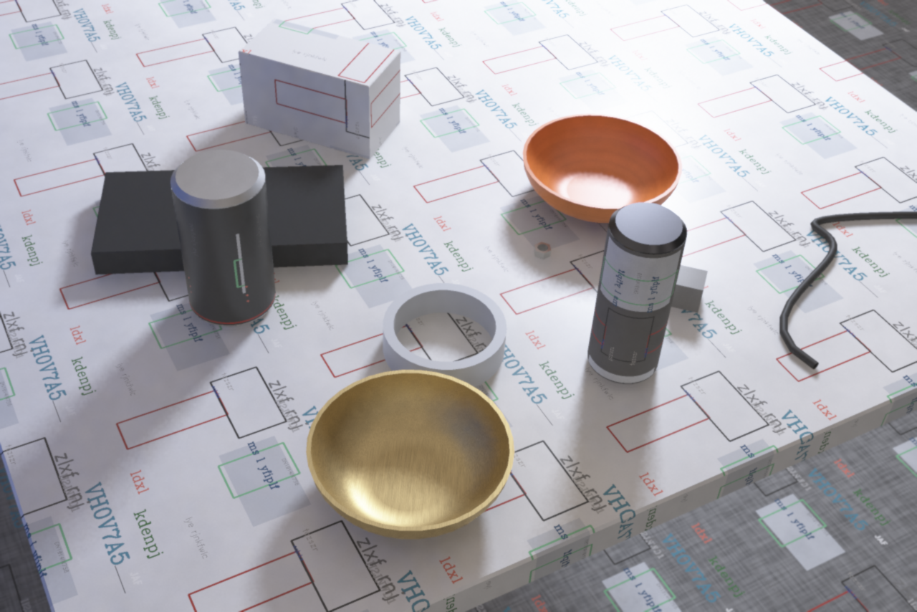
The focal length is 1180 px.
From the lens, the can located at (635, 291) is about 79.7cm away.
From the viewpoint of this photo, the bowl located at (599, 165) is 105.2cm away.
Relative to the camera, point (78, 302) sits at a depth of 90.4cm.
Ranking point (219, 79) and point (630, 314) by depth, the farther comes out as point (219, 79).
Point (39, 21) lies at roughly 120.1cm from the camera.
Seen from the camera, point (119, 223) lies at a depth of 93.8cm.
